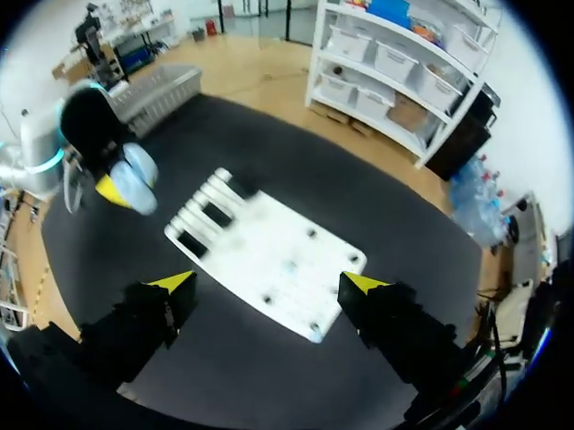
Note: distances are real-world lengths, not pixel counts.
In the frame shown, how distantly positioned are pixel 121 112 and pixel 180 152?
1.211ft

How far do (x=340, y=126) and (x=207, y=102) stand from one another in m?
1.332

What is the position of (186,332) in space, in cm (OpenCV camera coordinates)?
(-15.0, 18.3, 23.2)

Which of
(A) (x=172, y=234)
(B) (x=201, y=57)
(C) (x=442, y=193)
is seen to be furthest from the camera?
(B) (x=201, y=57)

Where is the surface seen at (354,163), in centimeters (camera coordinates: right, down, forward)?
(13.9, -10.5, 37.8)

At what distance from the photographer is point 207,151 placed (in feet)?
1.181

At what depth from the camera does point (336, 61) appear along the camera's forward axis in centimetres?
103.4

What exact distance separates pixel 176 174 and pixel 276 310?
0.304 meters

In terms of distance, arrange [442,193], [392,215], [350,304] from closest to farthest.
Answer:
1. [350,304]
2. [392,215]
3. [442,193]

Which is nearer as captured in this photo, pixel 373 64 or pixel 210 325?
pixel 210 325

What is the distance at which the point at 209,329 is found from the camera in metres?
0.239

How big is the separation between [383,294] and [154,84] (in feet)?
2.570

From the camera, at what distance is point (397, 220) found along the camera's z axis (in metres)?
0.333

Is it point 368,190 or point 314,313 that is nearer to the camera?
point 314,313

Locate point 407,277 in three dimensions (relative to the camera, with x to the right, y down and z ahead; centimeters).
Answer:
(21.8, 11.5, 29.1)

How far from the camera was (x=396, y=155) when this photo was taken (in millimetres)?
1416

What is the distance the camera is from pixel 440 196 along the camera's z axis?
4.237 feet

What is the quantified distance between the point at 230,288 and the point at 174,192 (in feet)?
0.664

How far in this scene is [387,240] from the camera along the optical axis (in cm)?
31.6

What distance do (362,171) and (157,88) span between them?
70.2cm

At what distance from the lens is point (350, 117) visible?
5.049 ft

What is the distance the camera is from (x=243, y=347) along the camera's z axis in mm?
234

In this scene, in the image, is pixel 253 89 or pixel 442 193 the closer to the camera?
pixel 442 193
